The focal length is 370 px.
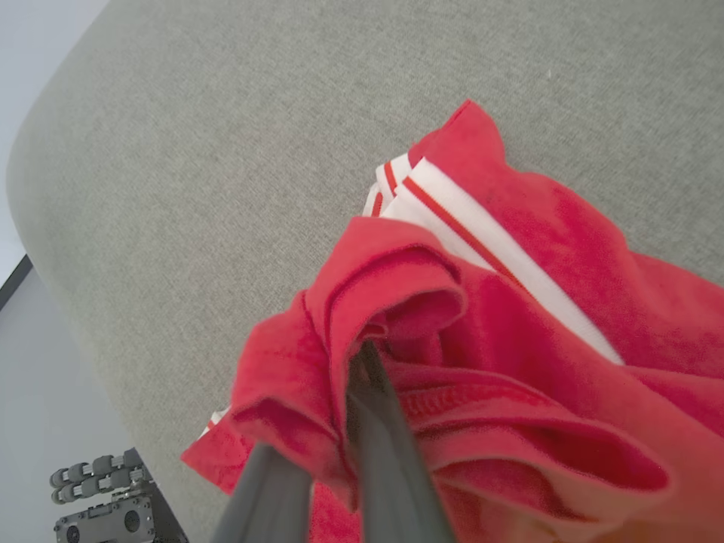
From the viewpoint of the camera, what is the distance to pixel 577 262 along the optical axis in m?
0.128

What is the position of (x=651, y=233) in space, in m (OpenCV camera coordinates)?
(0.104, -0.014, 0.141)

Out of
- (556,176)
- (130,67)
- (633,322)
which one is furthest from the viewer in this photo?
(130,67)

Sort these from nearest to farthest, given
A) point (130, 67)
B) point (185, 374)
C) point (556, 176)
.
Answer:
1. point (556, 176)
2. point (185, 374)
3. point (130, 67)

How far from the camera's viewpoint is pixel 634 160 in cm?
14.9

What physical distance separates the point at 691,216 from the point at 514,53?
10.0 centimetres

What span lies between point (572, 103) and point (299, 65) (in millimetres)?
142

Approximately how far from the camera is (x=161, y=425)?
0.203 m

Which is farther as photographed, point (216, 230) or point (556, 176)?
point (216, 230)

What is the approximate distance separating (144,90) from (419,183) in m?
0.236

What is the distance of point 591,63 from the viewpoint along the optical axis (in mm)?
164

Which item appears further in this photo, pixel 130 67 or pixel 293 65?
pixel 130 67

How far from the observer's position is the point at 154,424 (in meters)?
0.206

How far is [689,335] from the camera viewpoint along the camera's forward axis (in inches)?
4.70

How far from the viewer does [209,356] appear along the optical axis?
192mm

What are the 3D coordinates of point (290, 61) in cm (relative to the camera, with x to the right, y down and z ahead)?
(-4.2, -12.3, 21.5)

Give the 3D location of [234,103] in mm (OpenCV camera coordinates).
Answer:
(-78, -102, 221)

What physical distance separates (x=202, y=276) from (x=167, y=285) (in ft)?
0.092

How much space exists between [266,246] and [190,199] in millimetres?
67

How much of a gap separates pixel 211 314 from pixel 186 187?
3.23 inches

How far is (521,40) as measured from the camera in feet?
0.579

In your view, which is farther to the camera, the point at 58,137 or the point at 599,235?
the point at 58,137

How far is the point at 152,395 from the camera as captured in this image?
0.208 meters
